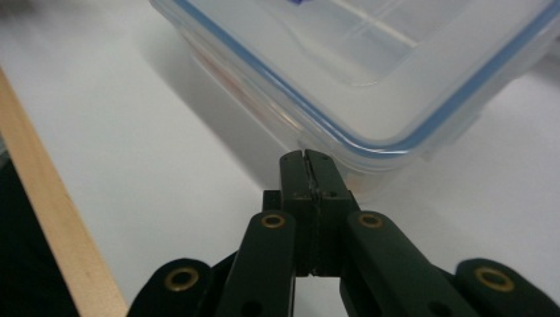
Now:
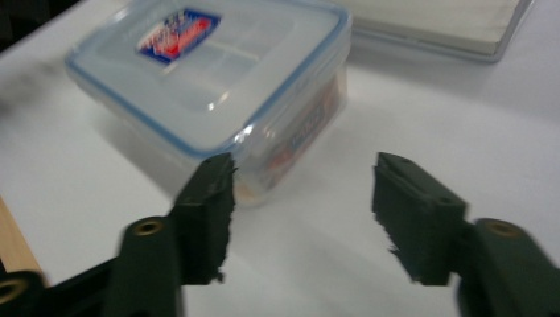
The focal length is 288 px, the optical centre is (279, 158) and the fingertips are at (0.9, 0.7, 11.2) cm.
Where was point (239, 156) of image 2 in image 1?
[408, 159]
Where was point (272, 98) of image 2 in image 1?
[458, 93]
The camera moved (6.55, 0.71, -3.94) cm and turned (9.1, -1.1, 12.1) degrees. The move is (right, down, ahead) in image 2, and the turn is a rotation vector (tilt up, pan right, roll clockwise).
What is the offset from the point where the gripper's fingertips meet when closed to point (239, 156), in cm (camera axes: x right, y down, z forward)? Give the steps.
Match in image 1: (408, 159)
Lens distortion: small
With the camera's turn undone = (408, 159) rotated by (-9.1, 1.1, -12.1) degrees = (418, 177)
Disparity in x = 418 - 239 = 179 px
Pixels from centre = 418 - 279 = 139 px
Depth = (focal length × move right - pixels from centre × move ahead) / disparity = (288 × 6.55 - 139 × (-3.94)) / 179 = (1886.4 - (-547.66)) / 179 = 2434.06 / 179 = 13.6 cm
Right of the camera = (x - centre x) × depth / focal length = (239 - 279) × 13.6 / 288 = -1.9 cm
Down from the camera = (y - centre y) × depth / focal length = (156 - 158) × 13.6 / 288 = -0.1 cm
Offset = (right, down, depth) - fingertips = (-1.9, -0.1, 13.6) - (0.9, 0.7, 11.2) = (-2.8, -0.8, 2.4) cm
Between the fingers? no
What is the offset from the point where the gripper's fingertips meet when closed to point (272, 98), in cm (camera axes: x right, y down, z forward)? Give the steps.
Match in image 1: (458, 93)
Lens distortion: small
With the camera's turn undone = (458, 93) rotated by (-9.1, 1.1, -12.1) degrees = (447, 103)
Disparity in x = 447 - 272 = 175 px
Pixels from centre = 447 - 279 = 168 px
Depth = (focal length × move right - pixels from centre × move ahead) / disparity = (288 × 6.55 - 168 × (-3.94)) / 175 = (1886.4 - (-661.92)) / 175 = 2548.32 / 175 = 14.6 cm
Right of the camera = (x - centre x) × depth / focal length = (272 - 279) × 14.6 / 288 = -0.4 cm
Down from the camera = (y - centre y) × depth / focal length = (98 - 158) × 14.6 / 288 = -3.0 cm
Offset = (right, down, depth) - fingertips = (-0.4, -3.0, 14.6) - (0.9, 0.7, 11.2) = (-1.3, -3.7, 3.4) cm
Between the fingers? no
